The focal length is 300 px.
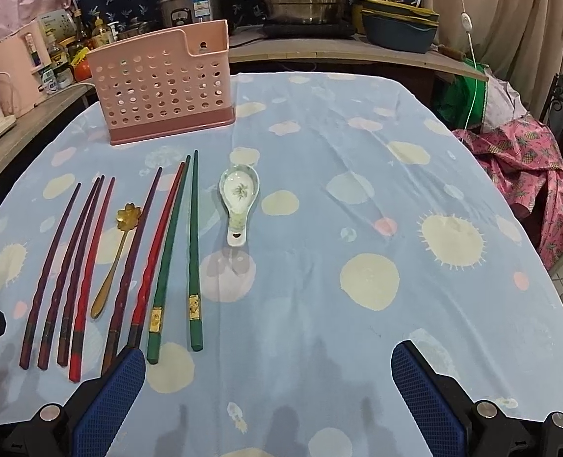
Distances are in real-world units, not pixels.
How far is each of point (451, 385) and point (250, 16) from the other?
136.5 centimetres

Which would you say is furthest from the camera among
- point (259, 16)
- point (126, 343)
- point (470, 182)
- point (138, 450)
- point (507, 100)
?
point (259, 16)

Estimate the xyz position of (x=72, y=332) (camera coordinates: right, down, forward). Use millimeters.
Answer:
(-160, 76, 183)

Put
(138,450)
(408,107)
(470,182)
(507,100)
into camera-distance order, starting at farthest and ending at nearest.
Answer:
(507,100)
(408,107)
(470,182)
(138,450)

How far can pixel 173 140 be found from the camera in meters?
0.37

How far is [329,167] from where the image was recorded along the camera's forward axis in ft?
1.00

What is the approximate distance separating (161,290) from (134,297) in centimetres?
2.4

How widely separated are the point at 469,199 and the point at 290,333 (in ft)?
0.77

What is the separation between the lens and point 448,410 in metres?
0.06

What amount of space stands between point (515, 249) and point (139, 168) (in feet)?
1.34

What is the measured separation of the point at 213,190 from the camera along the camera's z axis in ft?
0.94

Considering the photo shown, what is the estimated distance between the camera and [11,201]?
31.2 cm

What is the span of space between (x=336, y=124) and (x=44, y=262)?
376mm

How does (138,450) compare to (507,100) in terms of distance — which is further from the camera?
(507,100)

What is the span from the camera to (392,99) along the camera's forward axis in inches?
18.37

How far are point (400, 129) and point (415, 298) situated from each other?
0.27m

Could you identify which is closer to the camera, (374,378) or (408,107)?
(374,378)

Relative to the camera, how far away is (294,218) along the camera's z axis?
10.01 inches

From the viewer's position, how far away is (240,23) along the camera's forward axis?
1.07 meters

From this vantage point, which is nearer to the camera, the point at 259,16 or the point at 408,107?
the point at 408,107

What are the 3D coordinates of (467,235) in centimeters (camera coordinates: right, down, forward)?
(16.7, 0.2, 23.8)

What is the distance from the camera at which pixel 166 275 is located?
214mm

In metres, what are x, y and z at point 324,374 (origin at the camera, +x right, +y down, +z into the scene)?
(0.026, 0.085, 0.162)
